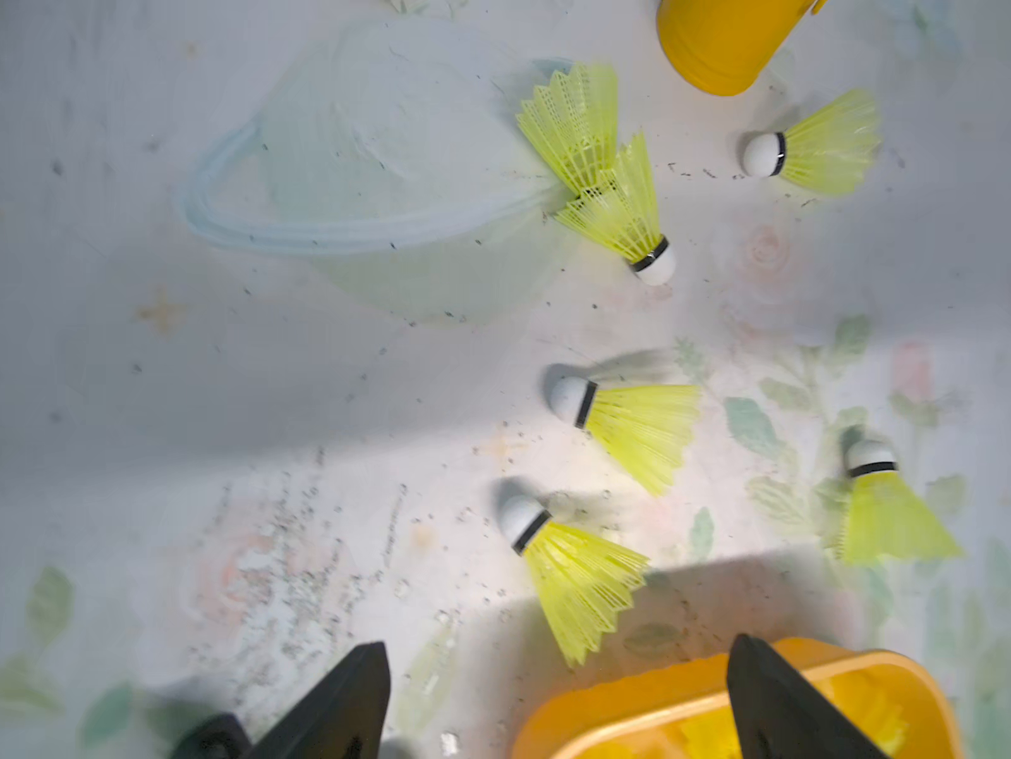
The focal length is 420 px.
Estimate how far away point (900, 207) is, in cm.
36.4
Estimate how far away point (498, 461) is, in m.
0.248
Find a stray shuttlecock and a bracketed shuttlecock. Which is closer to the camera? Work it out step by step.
Stray shuttlecock: pixel (821, 154), depth ~ 30.1 cm
Bracketed shuttlecock: pixel (569, 117), depth ~ 24.5 cm
Comparison: 24.5 < 30.1
Closer to the camera: bracketed shuttlecock
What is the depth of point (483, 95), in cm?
27.5
